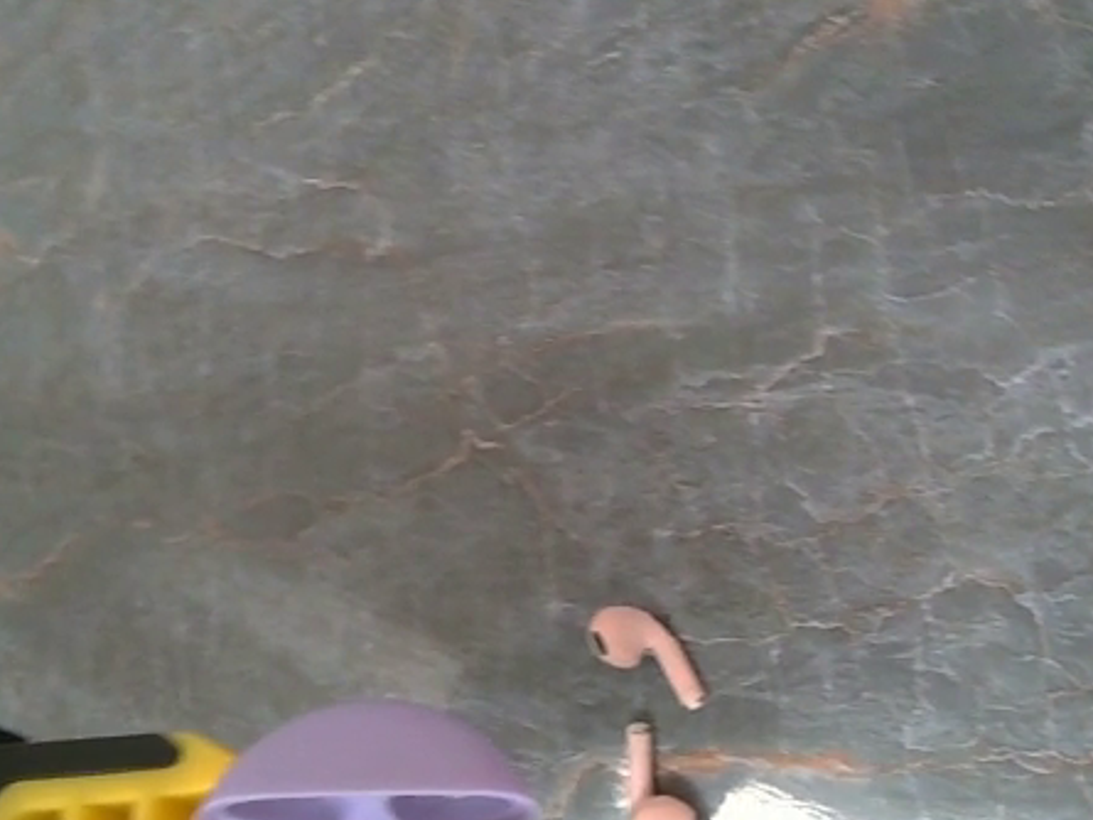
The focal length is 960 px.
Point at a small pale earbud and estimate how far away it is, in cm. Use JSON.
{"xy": [625, 632], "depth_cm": 23.3}
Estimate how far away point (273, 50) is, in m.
0.304
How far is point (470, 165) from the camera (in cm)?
26.3
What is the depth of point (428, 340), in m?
0.276
